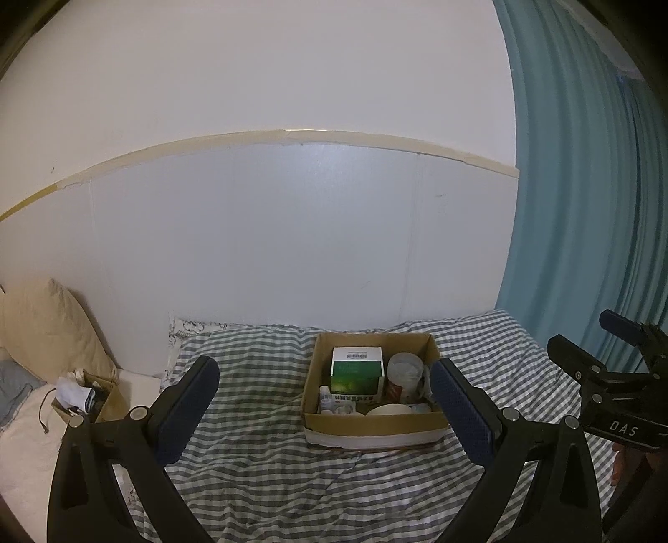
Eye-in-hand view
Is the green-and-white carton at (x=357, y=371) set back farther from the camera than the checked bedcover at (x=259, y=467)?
yes
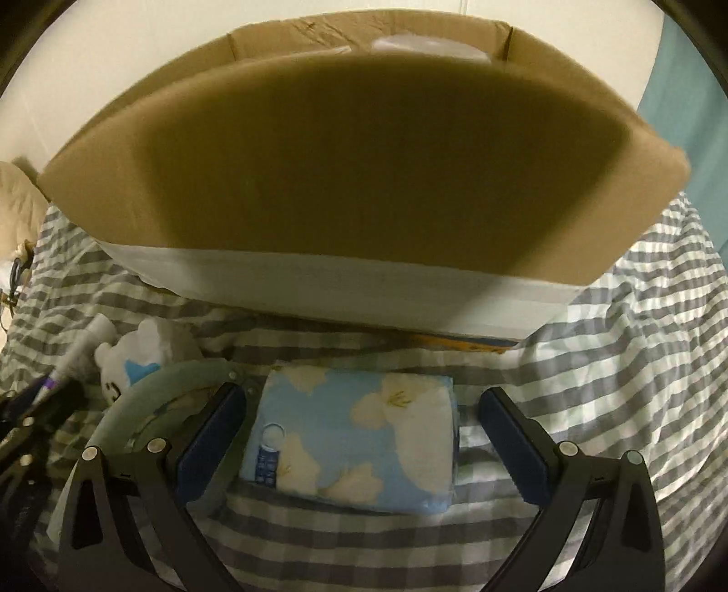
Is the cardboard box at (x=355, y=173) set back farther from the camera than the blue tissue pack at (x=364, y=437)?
no
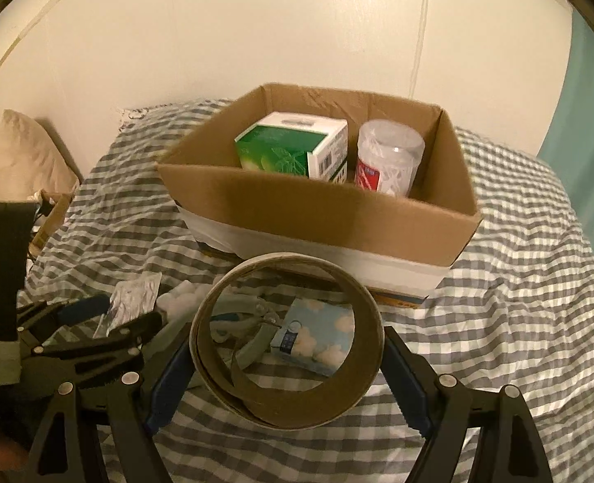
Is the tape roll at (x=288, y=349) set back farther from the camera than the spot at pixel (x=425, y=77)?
no
